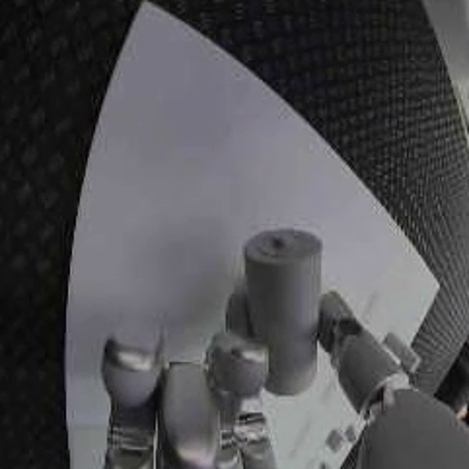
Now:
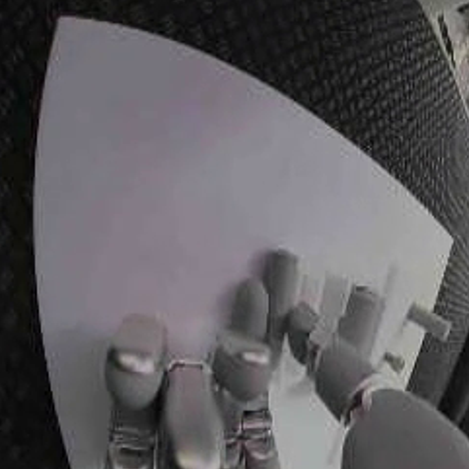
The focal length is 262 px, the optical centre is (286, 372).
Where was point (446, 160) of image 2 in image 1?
[445, 212]
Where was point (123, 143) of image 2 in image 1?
[170, 129]
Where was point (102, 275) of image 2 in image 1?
[130, 233]
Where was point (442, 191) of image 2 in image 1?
[436, 240]
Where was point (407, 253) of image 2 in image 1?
[393, 287]
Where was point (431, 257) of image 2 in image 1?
[415, 298]
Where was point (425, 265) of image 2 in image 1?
[408, 302]
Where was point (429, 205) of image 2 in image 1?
[421, 249]
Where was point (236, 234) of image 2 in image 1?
[246, 232]
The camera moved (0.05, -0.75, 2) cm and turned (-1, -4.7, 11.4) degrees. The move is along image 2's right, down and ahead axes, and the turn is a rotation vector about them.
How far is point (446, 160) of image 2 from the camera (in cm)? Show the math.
Same point in image 1: (445, 212)
Lens distortion: too large to triangulate
Depth ≈ 21.6 cm
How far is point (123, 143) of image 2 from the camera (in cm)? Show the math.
Same point in image 1: (170, 129)
Lens distortion: too large to triangulate
Depth ≈ 6.6 cm
